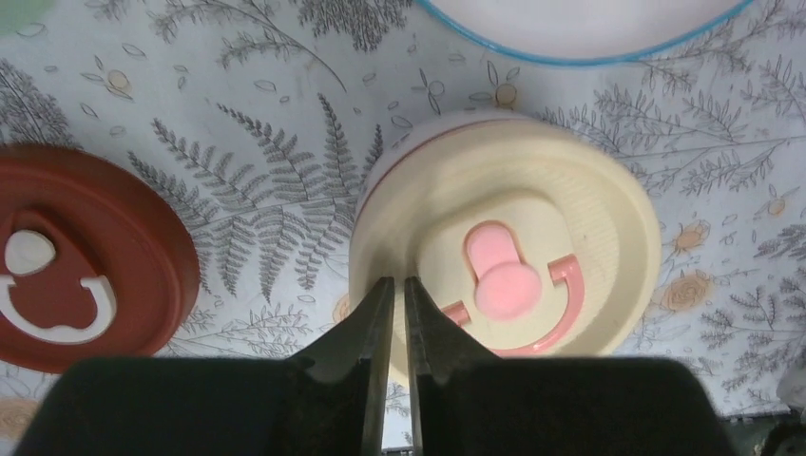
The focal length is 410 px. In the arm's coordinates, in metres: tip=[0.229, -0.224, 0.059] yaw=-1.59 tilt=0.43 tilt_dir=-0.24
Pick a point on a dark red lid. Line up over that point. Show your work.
Dark red lid: pixel (102, 304)
Going straight down, the gripper lands at: (399, 283)
Error right in the image ≈ -0.134 m
Error up in the image ≈ -0.032 m
Image right, in the arm's axes = (cos(yaw), sin(yaw)) = (cos(-1.59), sin(-1.59)) = (-0.019, -1.000)
Image up, in the arm's axes = (-sin(yaw), cos(yaw)) = (1.000, -0.019)
Move = error right · image right + error up · image up = -0.134 · (-0.019, -1.000) + (-0.032) · (1.000, -0.019) = (-0.029, 0.135) m
Goal = tip + move = (0.229, -0.224) + (-0.029, 0.135) = (0.200, -0.089) m
Distance to move = √((-0.029)² + 0.135²) = 0.138 m
Lined up before moving (within 0.02 m)? 0.138 ≥ 0.02, so no
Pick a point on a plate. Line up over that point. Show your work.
Plate: pixel (555, 32)
Going straight down, the gripper lands at: (399, 283)
Error right in the image ≈ 0.065 m
Error up in the image ≈ 0.083 m
Image right, in the arm's axes = (cos(yaw), sin(yaw)) = (cos(-1.59), sin(-1.59)) = (-0.019, -1.000)
Image up, in the arm's axes = (-sin(yaw), cos(yaw)) = (1.000, -0.019)
Move = error right · image right + error up · image up = 0.065 · (-0.019, -1.000) + 0.083 · (1.000, -0.019) = (0.082, -0.067) m
Goal = tip + move = (0.229, -0.224) + (0.082, -0.067) = (0.311, -0.291) m
Distance to move = √(0.082² + (-0.067)²) = 0.106 m
Lined up before moving (within 0.02 m)? 0.106 ≥ 0.02, so no
